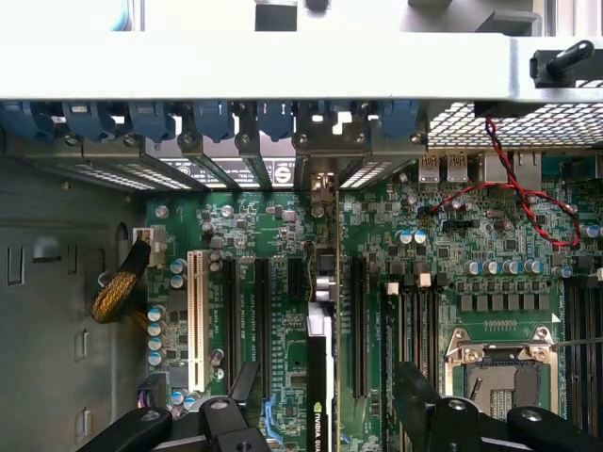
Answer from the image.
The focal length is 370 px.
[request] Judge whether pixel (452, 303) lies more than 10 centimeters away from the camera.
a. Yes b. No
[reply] a.
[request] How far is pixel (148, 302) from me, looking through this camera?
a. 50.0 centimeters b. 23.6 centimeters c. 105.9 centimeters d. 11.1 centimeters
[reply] b.
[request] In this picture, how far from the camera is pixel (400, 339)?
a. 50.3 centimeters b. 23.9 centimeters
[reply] b.
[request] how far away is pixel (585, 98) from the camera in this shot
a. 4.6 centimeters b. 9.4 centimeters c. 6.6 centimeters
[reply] b.
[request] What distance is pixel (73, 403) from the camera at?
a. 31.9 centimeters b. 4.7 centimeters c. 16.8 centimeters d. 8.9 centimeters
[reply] c.
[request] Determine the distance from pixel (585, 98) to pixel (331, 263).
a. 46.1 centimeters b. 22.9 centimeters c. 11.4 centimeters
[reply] c.
